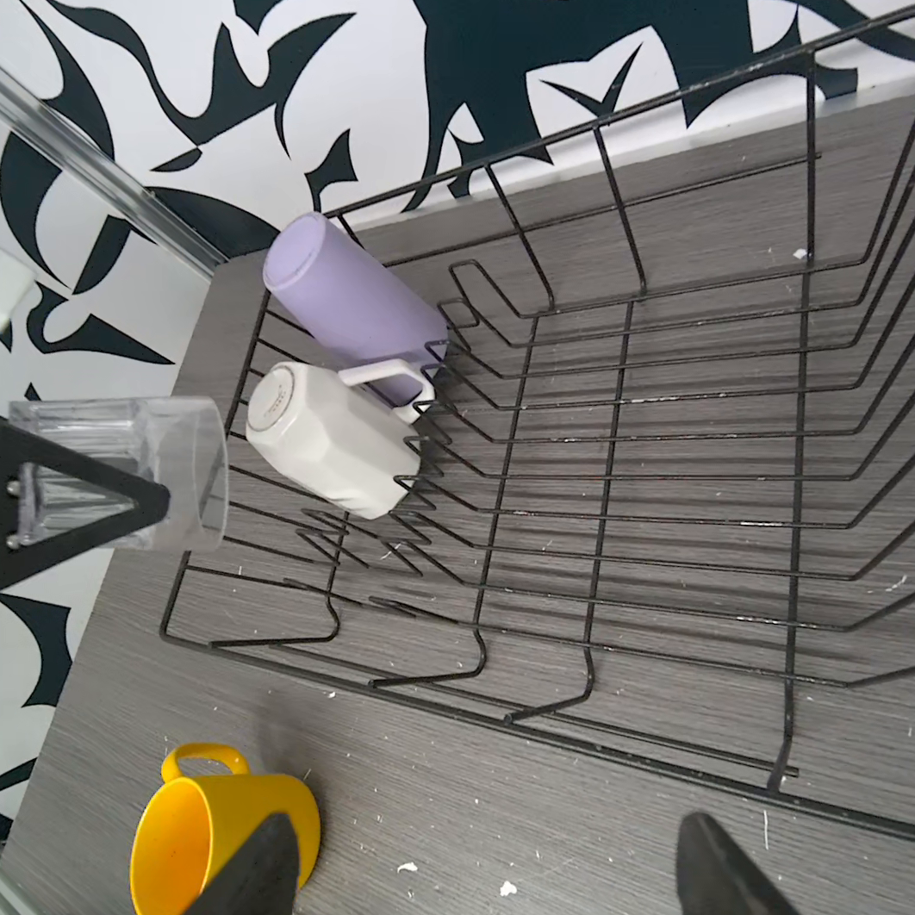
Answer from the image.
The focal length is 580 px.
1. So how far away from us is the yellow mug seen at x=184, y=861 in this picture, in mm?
384
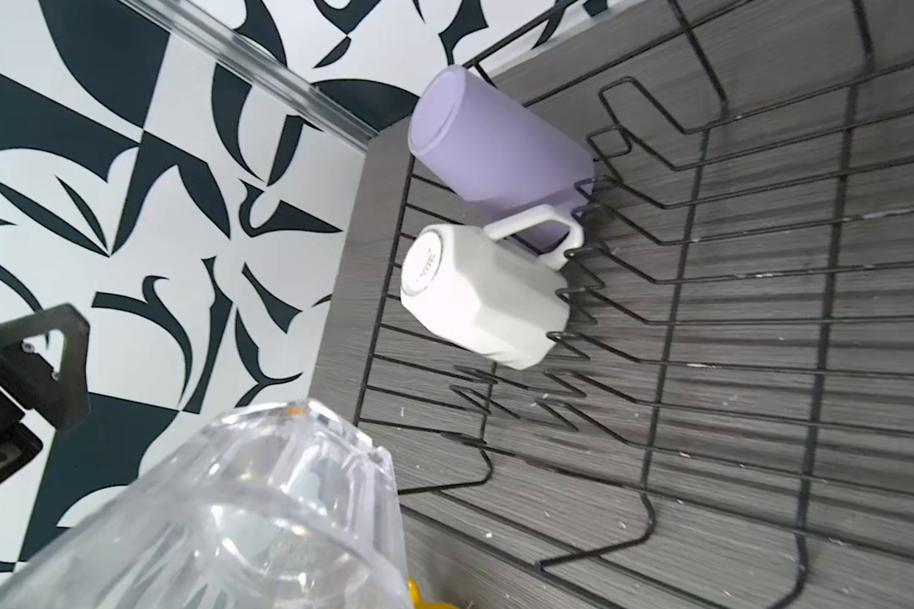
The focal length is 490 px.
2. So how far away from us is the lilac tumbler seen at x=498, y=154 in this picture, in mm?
325
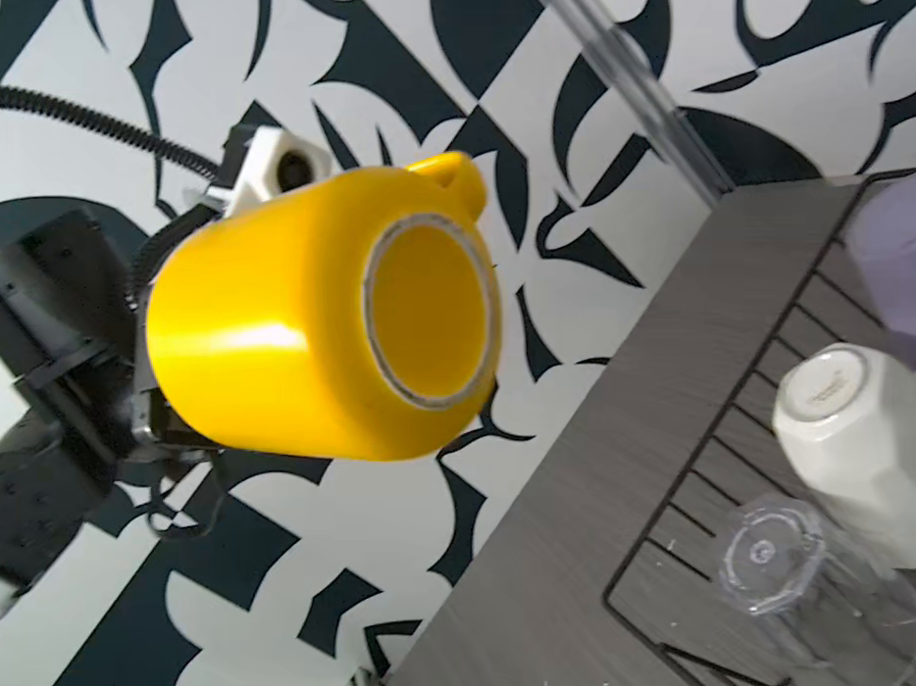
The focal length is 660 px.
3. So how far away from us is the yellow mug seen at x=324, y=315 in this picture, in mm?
176
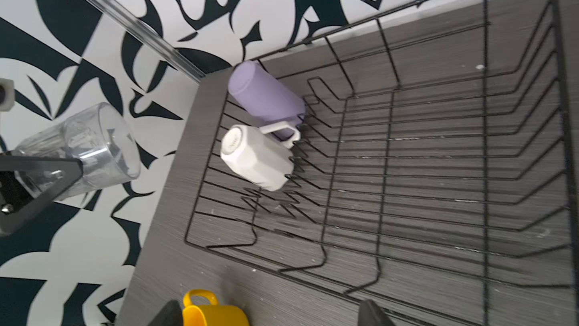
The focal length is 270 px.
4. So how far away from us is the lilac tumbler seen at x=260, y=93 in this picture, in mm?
417
